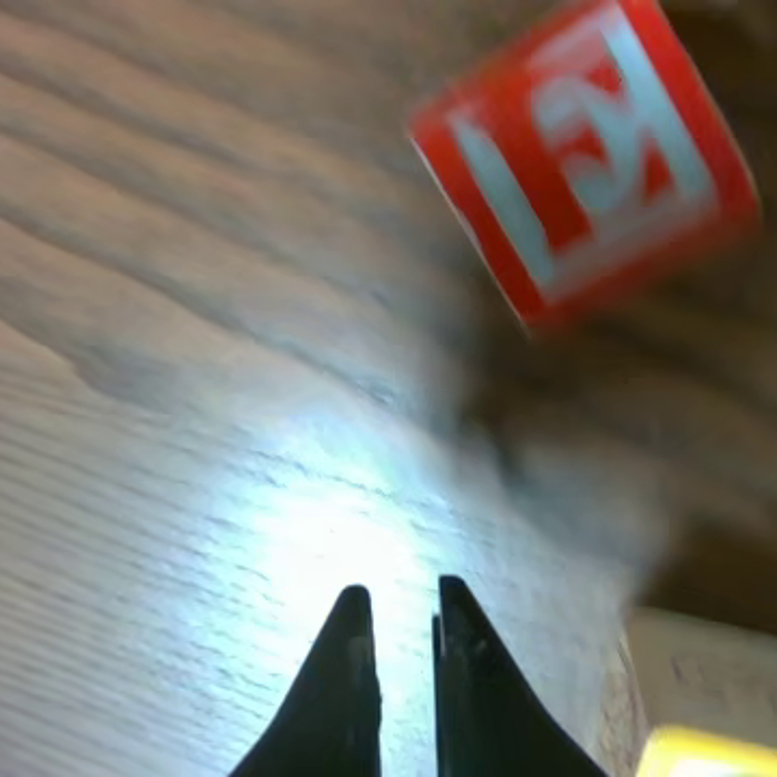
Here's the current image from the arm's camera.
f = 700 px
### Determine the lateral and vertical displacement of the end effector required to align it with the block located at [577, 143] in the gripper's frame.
right by 0.022 meters; up by 0.063 meters

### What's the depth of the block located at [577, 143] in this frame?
around 0.080 meters

